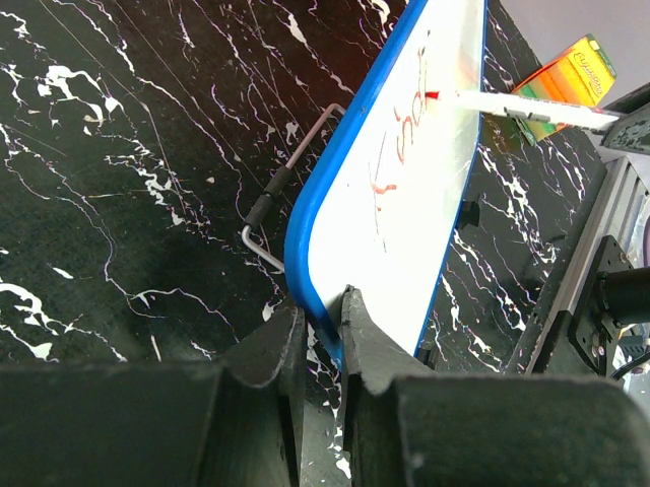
Suppose the image were accidentally flipped top-to-bottom. On which side of centre would the marker @ [596, 121] then be, right or left?
Right
Which way should the gripper move sideways to bump into the marker @ [596, 121], left or right, from the camera's view?
Right
